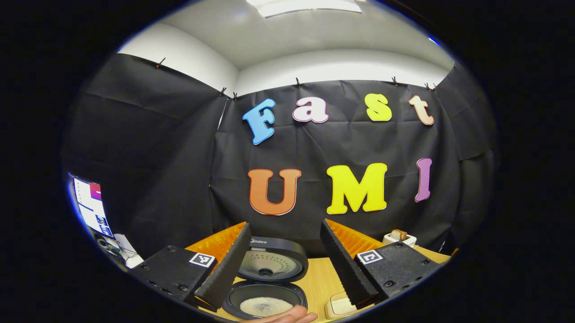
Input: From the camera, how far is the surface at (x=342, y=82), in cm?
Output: 76.1
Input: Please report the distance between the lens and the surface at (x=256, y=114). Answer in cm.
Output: 88.1
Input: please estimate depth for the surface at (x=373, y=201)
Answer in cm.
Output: 59.1
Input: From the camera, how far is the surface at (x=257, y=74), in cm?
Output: 125.0
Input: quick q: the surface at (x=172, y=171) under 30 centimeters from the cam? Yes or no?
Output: No.
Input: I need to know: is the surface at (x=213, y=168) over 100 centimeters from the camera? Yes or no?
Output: No.
